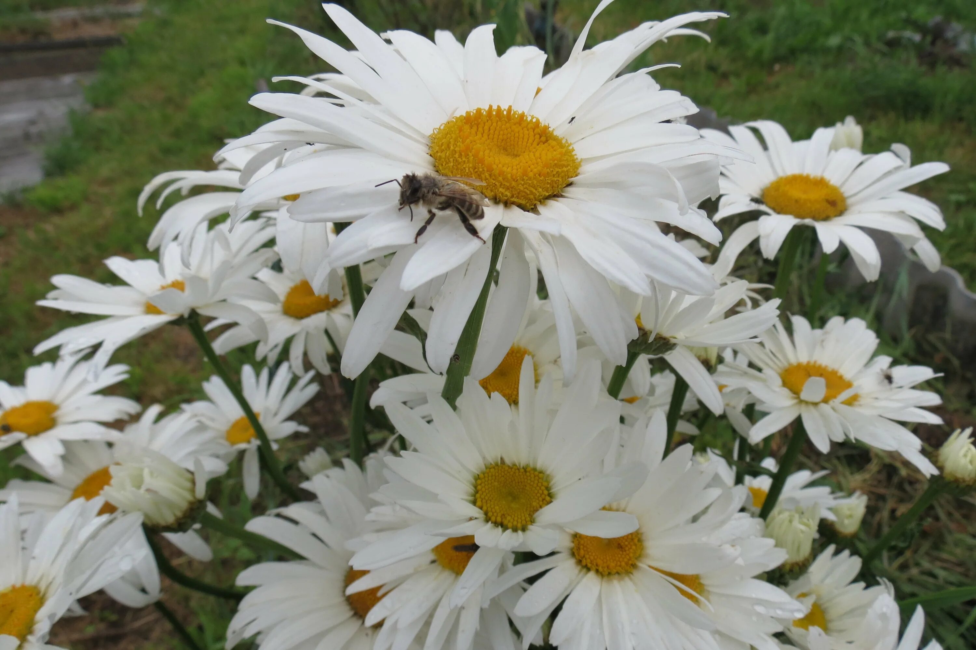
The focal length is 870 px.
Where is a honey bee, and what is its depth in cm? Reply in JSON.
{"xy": [442, 198], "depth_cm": 15.6}
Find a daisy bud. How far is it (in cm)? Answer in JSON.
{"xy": [155, 491], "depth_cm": 20.5}
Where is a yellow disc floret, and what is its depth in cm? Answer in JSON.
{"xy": [505, 155], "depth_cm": 17.2}
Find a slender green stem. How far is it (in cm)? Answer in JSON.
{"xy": [245, 407], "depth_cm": 25.3}
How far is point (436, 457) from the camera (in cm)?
17.9
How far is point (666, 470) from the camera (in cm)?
18.3
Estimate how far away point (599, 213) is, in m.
0.160
